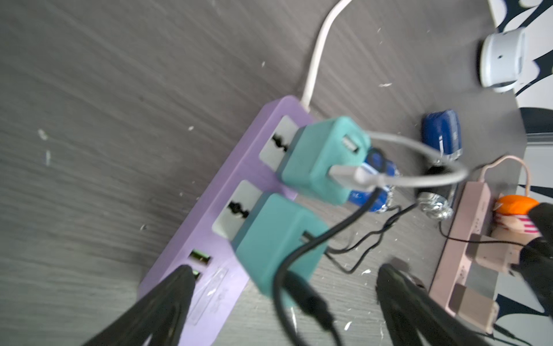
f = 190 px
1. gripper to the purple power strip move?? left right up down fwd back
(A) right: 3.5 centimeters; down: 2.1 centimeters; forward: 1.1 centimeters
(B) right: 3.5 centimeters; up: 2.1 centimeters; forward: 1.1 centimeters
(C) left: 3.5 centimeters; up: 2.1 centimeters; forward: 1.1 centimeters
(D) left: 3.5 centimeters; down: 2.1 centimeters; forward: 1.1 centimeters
(D) left: 3.5 centimeters; down: 2.1 centimeters; forward: 1.1 centimeters
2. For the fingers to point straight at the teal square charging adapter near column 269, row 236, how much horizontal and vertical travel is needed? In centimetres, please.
Left: 0.6 centimeters; up: 1.8 centimeters
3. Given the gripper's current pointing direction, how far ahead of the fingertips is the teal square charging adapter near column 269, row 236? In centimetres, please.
0.7 centimeters
